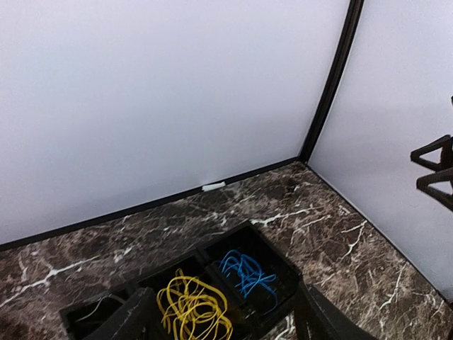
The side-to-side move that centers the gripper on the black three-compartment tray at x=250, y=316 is 4 cm to the right.
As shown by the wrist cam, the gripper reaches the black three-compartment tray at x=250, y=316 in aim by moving down.
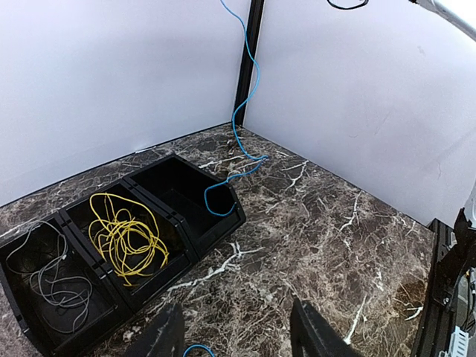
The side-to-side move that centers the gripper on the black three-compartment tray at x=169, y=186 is 13 cm to the left.
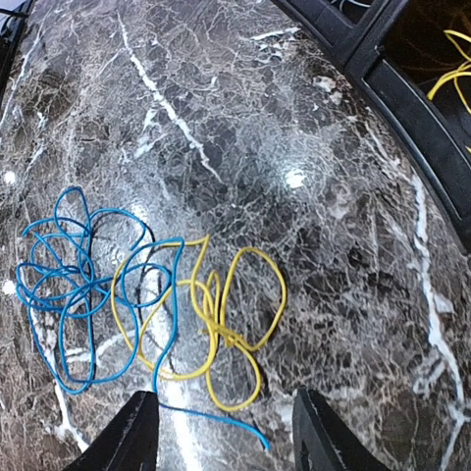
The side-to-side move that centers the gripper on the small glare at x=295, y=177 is 4 cm to the right.
